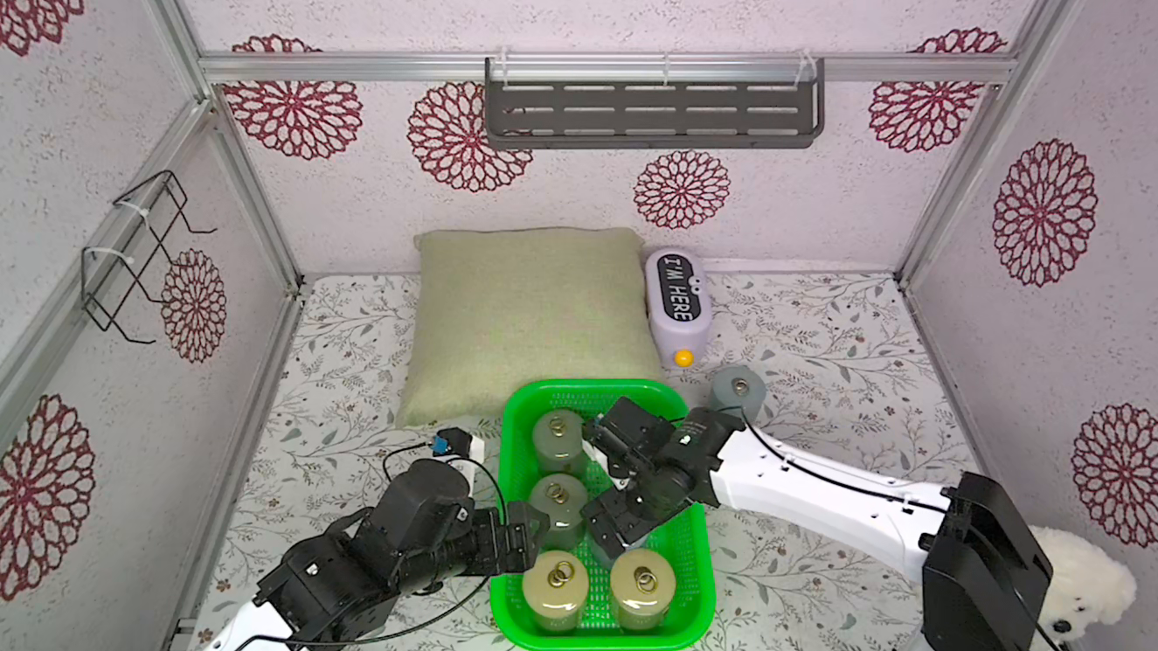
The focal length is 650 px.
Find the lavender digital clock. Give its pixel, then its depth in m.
(678, 286), 1.081 m
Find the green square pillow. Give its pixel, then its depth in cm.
(559, 305), 101.9 cm
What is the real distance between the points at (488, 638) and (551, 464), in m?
0.236
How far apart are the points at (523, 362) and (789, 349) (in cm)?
48.5
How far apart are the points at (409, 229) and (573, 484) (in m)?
0.598
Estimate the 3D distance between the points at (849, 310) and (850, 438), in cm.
27.8
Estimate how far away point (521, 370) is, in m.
0.959
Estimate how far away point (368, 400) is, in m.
1.065
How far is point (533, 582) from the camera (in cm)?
78.5
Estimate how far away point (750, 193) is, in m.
1.161
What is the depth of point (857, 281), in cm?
124.5
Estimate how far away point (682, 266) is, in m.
1.118
